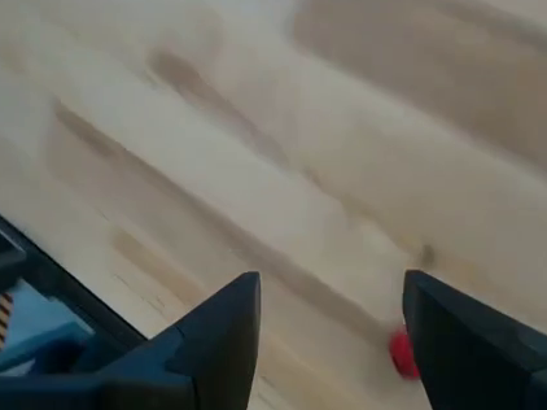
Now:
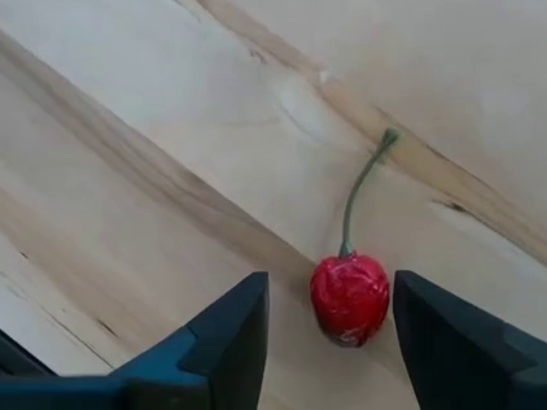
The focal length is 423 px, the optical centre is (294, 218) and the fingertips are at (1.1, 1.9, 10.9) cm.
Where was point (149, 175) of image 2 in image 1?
[284, 276]
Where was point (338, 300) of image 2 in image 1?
[407, 354]
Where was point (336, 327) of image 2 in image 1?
[406, 371]
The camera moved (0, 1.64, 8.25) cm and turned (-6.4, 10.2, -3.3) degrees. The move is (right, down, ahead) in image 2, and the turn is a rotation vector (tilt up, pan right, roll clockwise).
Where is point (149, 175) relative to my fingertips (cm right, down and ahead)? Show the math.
In image 1: (284, 276)
Lens distortion: small
Without the rotation = (284, 276) rotated by (6.4, -10.2, 3.3) degrees = (206, 226)
Parallax in x = 206 − 149 = 57 px
Pixels from centre = 206 − 294 = -88 px
Depth = (focal length × move right − pixels from centre × move ahead) ÷ parallax = (423 × 0 − (-88) × 8.25) ÷ 57 = (0 − (-726)) ÷ 57 = 726 ÷ 57 = 12.7 cm
Right of the camera = (x − centre x) × depth ÷ focal length = (149 − 294) × 12.7 ÷ 423 = -4.4 cm
Down from the camera = (y − centre y) × depth ÷ focal length = (175 − 218) × 12.7 ÷ 423 = -1.3 cm
From the fingertips = (right, down, depth) − fingertips = (-4.4, -1.3, 12.7) − (1.1, 1.9, 10.9) = (-5.5, -3.2, 1.8) cm
Between the fingers? no
